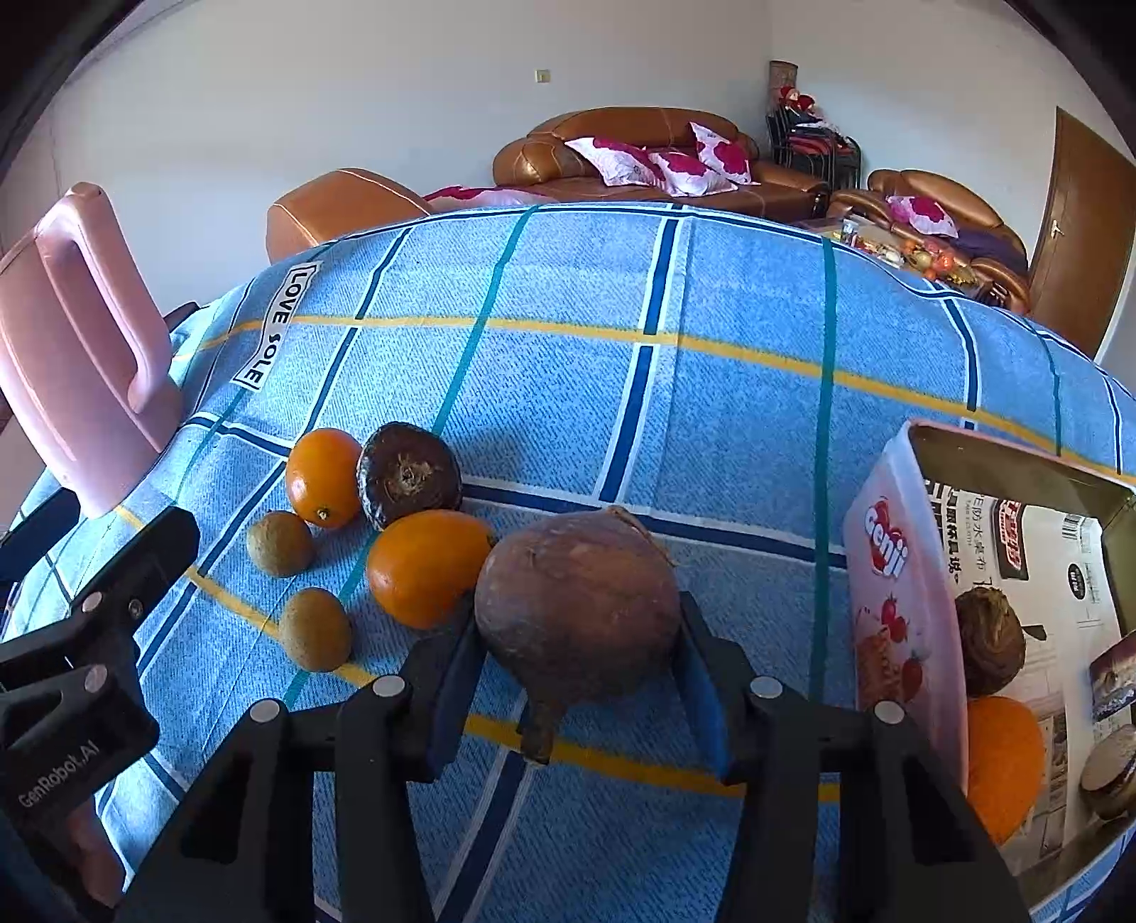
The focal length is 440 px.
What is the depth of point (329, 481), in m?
0.14
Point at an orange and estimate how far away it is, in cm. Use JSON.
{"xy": [321, 488], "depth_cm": 13.6}
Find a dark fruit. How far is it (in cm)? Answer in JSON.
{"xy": [277, 543], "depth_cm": 13.0}
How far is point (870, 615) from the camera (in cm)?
10.3
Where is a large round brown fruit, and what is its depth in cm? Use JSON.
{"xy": [577, 594], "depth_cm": 8.8}
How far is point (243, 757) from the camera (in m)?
0.05
